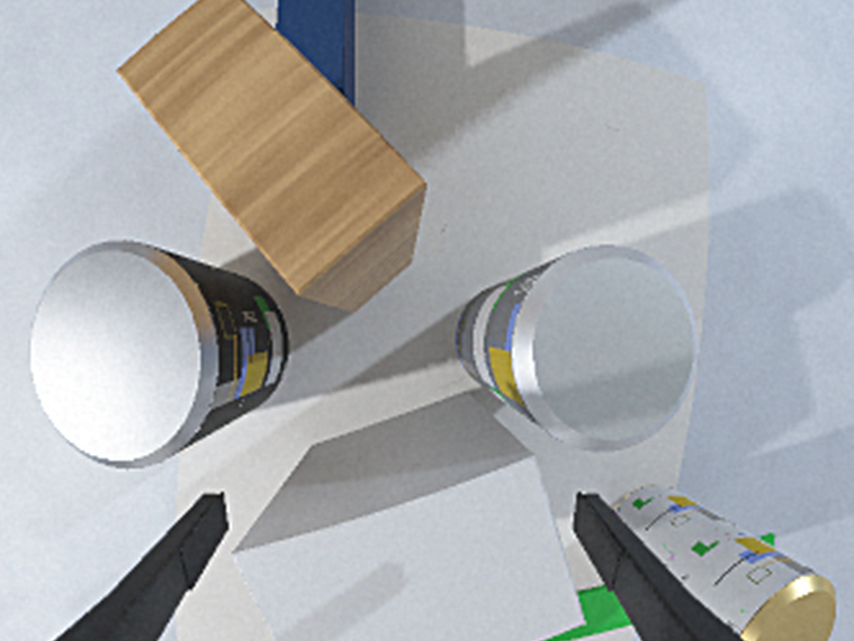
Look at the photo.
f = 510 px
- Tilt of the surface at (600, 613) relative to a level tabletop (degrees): 0
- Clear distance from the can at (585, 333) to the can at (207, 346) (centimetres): 8.1
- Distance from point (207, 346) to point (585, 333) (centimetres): 10.4
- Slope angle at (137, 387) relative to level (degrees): 0
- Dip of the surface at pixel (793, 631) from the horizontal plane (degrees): 0
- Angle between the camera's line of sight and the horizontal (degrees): 87
